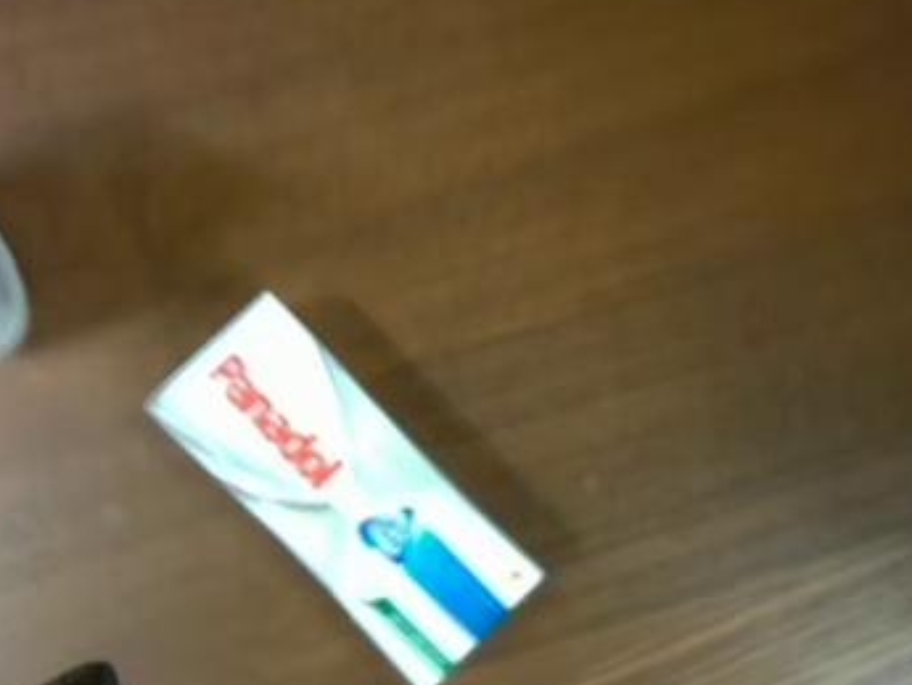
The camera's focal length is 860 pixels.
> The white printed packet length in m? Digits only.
0.119
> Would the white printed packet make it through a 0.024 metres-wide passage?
no
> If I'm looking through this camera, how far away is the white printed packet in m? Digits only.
0.251
